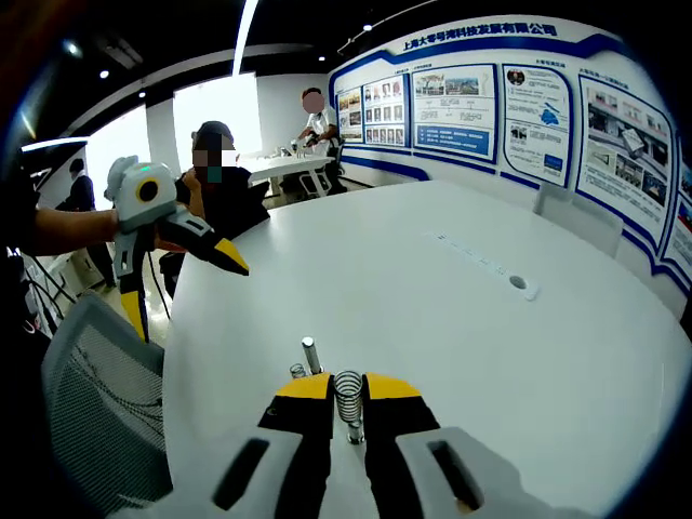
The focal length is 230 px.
The point at (504, 276) is how far from the camera? Reply in plain English.
Maybe 366 millimeters.

The held spring at (346, 395) is how far from the camera? Reply in plain English.
Maybe 111 millimeters.

The point at (292, 280) is how far from the camera? Reply in plain English.
Maybe 391 millimeters.

The point at (187, 356) is how far from the camera? Reply in plain English.
Maybe 247 millimeters.

The point at (224, 425) is how far from the camera? Reply in plain English.
Maybe 172 millimeters.

The point at (344, 150) is how far from the camera? Reply in plain English.
Maybe 4121 millimeters.

